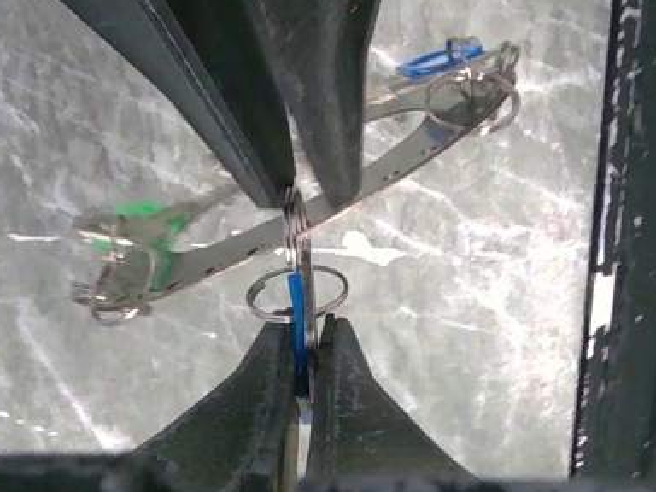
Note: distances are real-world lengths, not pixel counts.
The distance separating the point at (262,409) and the point at (0,176) is roughly 352 mm.
The point at (0,176) appears at a camera distance of 399 mm.
Of the point at (501,427) and the point at (262,409), the lower depth value goes to the point at (262,409).
Between the point at (31,320) and the point at (535,380), the distance is 282 mm.
Straight-line distance, the point at (501,427) to the point at (374,118): 187 mm.
As far as I can tell, the point at (31,320) is 410 mm from the camera.
Measured from the camera, the point at (535,380) is 411 mm away.
Seen from the camera, the point at (566,228) lies at a depth of 399 mm.
